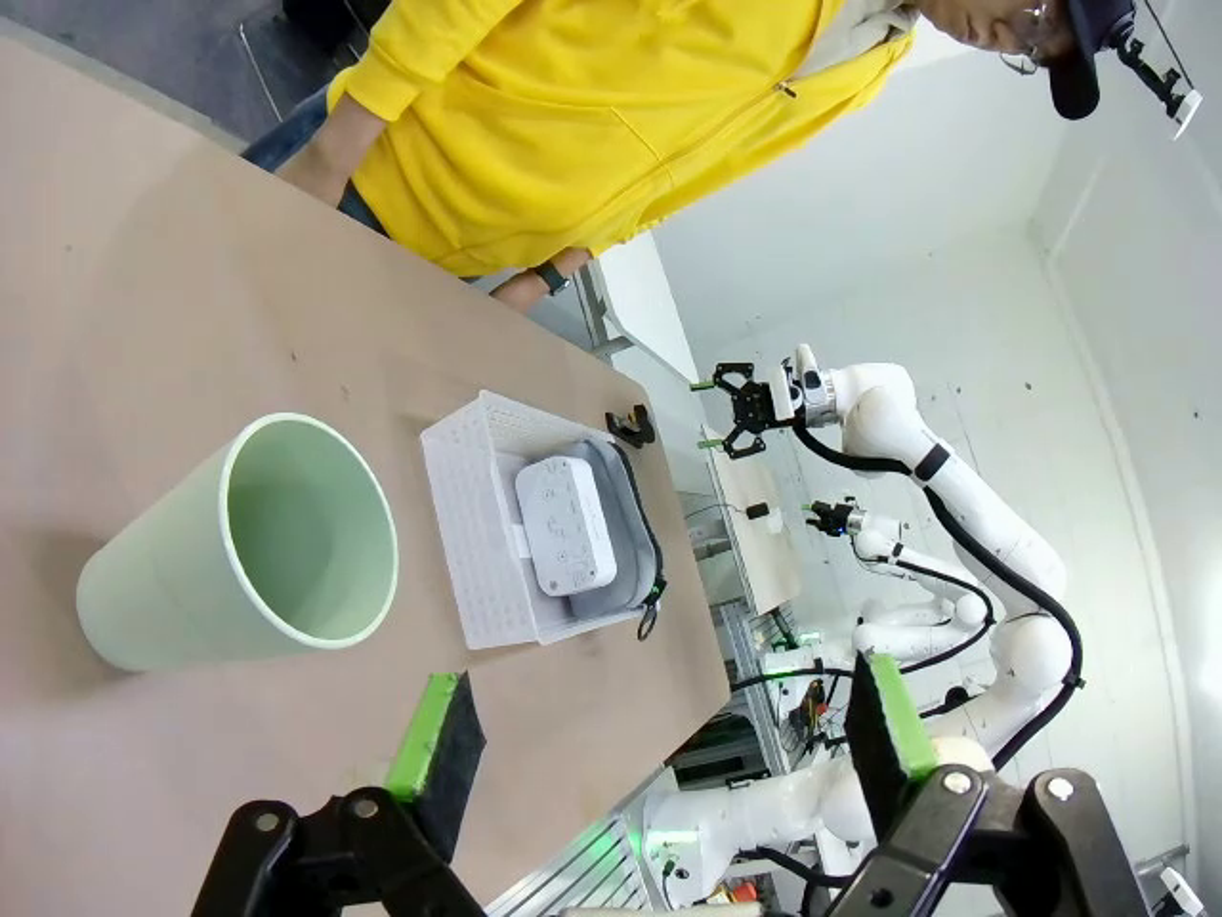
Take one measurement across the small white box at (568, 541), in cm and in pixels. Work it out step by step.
Real size ~ 13.6 cm
Edges: (548, 460), (581, 591)
Size in pixels = sqrt((581 - 548)**2 + (591 - 460)**2) = 135 px
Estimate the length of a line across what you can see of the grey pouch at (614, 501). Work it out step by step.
Real size ~ 17.9 cm
Edges: (613, 443), (618, 611)
Size in pixels = sqrt((618 - 613)**2 + (611 - 443)**2) = 168 px
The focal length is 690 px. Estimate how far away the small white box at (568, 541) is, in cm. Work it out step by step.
Depth = focal length * real size / size in pixels = 690 * 13.6 / 135 = 69.5 cm
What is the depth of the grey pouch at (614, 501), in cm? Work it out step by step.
Depth = focal length * real size / size in pixels = 690 * 17.9 / 168 = 73.5 cm
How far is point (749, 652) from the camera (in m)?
2.10
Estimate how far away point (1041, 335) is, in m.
3.14
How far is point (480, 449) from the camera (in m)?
0.55
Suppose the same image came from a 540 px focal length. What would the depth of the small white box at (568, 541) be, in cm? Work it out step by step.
Depth = focal length * real size / size in pixels = 540 * 13.6 / 135 = 54.4 cm
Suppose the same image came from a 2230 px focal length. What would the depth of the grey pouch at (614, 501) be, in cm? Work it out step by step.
Depth = focal length * real size / size in pixels = 2230 * 17.9 / 168 = 237.6 cm
